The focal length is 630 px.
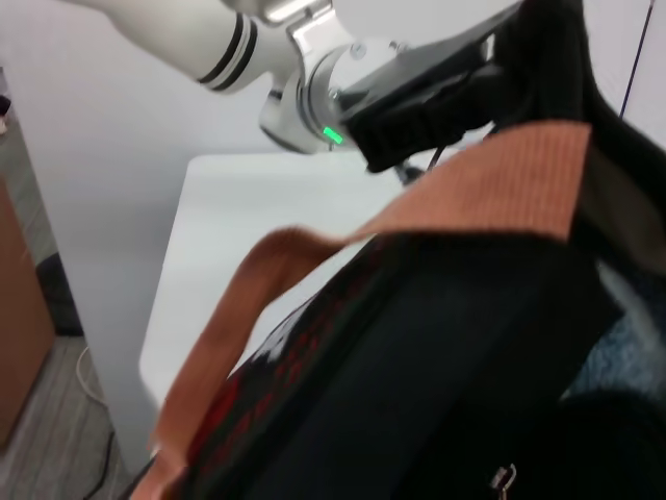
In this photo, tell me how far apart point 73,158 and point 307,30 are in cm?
58.4

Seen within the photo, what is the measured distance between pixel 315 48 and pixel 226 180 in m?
0.440

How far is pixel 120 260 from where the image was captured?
936 millimetres

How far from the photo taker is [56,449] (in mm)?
1284

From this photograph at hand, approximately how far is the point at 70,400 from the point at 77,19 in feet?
3.036

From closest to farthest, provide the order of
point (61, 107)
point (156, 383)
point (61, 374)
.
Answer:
point (156, 383) < point (61, 107) < point (61, 374)

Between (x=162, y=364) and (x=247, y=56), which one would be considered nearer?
(x=247, y=56)

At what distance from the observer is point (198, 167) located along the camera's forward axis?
799 mm

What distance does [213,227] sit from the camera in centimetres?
68.4

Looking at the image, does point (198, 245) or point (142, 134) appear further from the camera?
point (142, 134)

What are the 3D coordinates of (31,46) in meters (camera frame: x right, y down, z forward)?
(-0.359, -0.240, 0.742)

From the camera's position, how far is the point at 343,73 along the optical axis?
324 millimetres

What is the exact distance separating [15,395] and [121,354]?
42.7 cm

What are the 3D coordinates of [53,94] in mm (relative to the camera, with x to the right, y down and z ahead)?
(-350, -193, 779)

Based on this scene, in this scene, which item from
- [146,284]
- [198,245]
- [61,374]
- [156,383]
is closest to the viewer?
[156,383]

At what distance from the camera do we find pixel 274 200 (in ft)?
2.403

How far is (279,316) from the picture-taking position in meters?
0.560

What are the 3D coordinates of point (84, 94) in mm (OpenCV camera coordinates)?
(-313, -193, 781)

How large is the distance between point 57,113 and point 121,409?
0.570 m

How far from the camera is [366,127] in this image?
0.867ft

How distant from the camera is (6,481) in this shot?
48.21 inches

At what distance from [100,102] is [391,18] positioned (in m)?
0.373

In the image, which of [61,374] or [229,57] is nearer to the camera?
[229,57]
